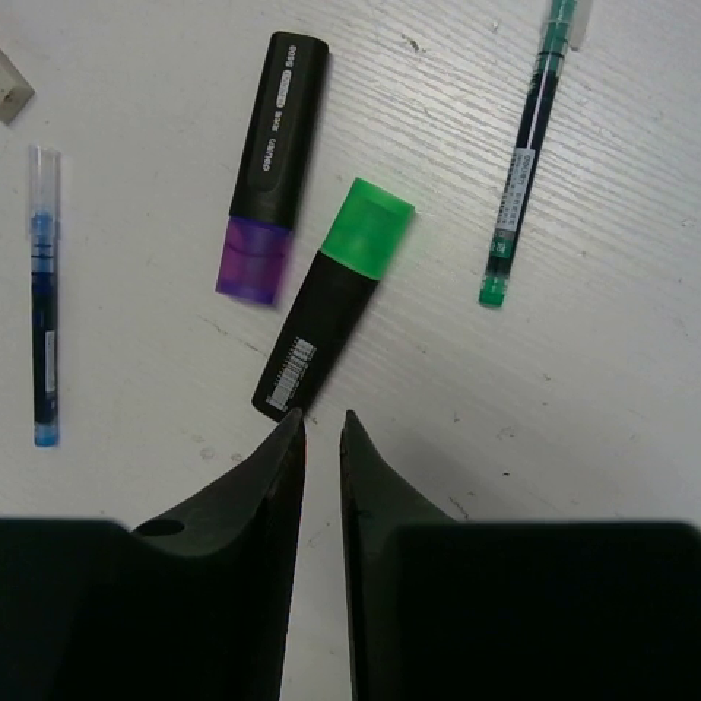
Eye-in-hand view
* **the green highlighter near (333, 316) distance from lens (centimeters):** 23
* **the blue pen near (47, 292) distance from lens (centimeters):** 27
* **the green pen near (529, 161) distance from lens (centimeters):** 21
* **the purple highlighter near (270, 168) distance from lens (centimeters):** 22
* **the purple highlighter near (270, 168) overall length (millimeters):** 104
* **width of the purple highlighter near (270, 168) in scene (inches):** 1
